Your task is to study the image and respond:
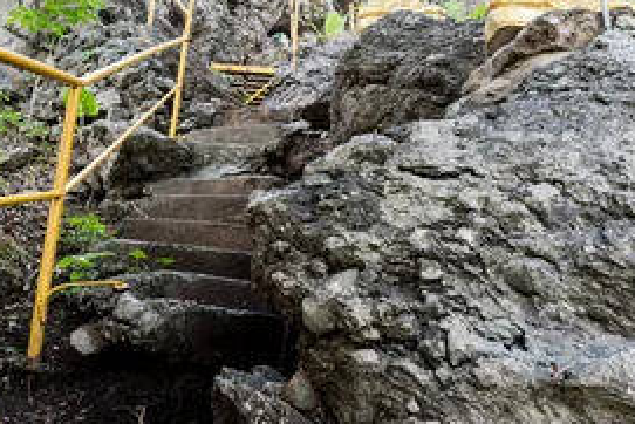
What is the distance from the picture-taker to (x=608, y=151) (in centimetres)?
206

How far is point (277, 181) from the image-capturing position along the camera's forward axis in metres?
4.12

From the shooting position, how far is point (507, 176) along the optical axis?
211 centimetres

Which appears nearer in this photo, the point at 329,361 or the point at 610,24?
the point at 329,361

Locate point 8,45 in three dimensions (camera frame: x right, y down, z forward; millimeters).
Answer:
(-2718, -1519, 6141)

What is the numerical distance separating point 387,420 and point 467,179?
813 mm

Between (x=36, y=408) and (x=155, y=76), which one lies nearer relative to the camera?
(x=36, y=408)

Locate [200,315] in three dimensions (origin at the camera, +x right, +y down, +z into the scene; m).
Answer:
(-0.46, 0.42, 2.81)

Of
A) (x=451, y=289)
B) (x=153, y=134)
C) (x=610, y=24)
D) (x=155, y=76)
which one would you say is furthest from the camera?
(x=155, y=76)

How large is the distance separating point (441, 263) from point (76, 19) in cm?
447

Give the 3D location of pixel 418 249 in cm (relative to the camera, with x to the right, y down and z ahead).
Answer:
(33, 12, 203)

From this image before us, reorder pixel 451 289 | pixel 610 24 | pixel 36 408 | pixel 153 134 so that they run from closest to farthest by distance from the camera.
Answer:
pixel 451 289, pixel 36 408, pixel 610 24, pixel 153 134

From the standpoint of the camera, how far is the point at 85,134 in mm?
5328

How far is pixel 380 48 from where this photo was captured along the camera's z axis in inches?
178

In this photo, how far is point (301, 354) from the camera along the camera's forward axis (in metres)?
2.18

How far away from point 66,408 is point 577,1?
12.5 feet

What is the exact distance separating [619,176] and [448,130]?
2.16 ft

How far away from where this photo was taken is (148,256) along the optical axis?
141 inches

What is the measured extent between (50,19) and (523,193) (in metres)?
4.40

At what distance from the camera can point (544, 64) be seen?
2.85 metres

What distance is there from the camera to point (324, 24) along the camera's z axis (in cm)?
1262

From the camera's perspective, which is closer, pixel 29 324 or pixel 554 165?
pixel 554 165

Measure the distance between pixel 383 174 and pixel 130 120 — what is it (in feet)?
12.2
